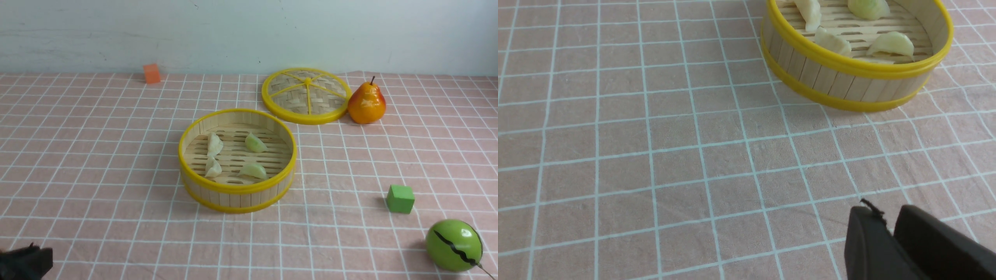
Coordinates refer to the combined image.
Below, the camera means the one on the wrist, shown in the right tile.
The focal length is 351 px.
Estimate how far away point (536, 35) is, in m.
0.423
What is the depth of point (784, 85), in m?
0.431
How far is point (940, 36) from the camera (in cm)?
43.0
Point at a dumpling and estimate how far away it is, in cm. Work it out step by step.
Position in the image: (891, 41)
Edge pixels: (889, 53), (891, 31)
Span in the image = √((891 − 889)² + (53 − 31)²) = 22 px
Physical span ≈ 2.7 cm
Distance = focal length × physical span ÷ span in the image = 351 × 2.7 ÷ 22 = 43.1 cm
